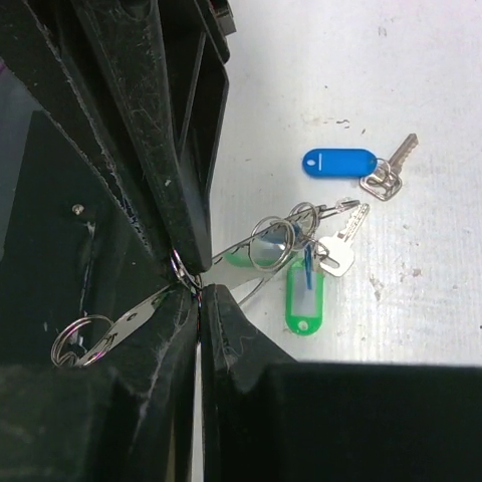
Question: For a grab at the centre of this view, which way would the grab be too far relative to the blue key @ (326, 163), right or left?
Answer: left

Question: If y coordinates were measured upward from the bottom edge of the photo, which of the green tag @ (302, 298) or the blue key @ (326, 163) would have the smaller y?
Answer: the green tag

